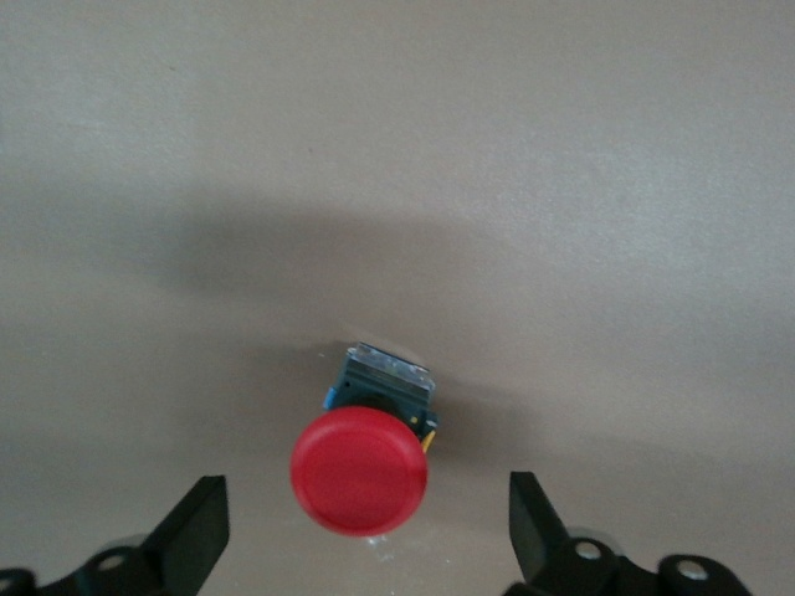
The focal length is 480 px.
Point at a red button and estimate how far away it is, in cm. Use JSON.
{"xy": [357, 466], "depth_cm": 14.3}
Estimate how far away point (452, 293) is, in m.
0.199
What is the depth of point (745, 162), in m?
0.182
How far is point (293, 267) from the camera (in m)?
0.200
